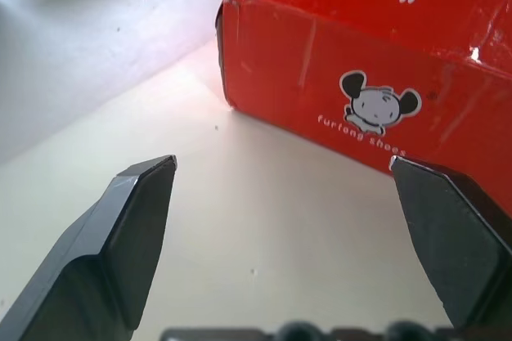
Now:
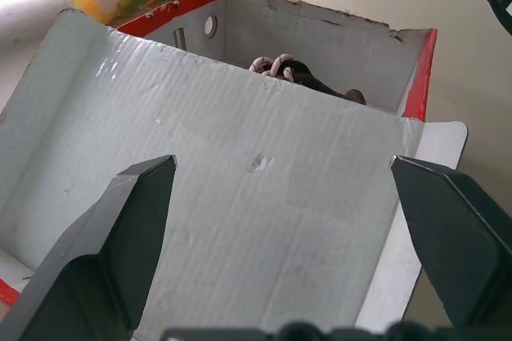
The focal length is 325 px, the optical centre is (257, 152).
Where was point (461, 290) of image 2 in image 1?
on the gripper
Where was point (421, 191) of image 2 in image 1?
on the gripper
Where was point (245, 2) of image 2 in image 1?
out of view
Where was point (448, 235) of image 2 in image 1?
on the gripper
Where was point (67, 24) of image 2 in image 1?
out of view
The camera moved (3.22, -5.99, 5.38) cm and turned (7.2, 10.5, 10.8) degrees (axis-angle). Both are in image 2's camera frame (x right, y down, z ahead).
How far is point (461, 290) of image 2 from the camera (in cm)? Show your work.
In image 1: it moves with the camera, so can't triangulate
Estimated depth: about 6.9 cm
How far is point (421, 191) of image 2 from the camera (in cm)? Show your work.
In image 1: it moves with the camera, so can't triangulate
Estimated depth: about 8.7 cm
